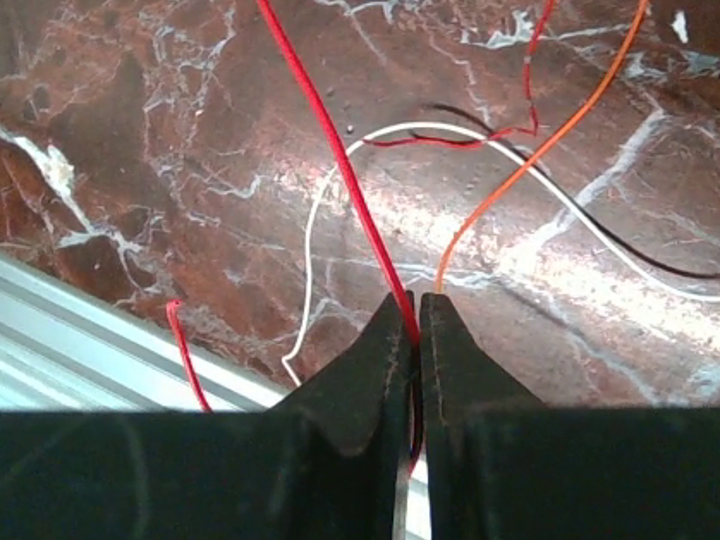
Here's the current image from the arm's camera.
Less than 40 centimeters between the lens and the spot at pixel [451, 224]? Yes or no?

yes

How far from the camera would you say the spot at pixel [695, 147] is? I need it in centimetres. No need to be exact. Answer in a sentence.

The spot at pixel [695, 147] sits about 20 centimeters away.

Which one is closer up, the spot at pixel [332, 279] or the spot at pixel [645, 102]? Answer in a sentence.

The spot at pixel [645, 102] is closer.

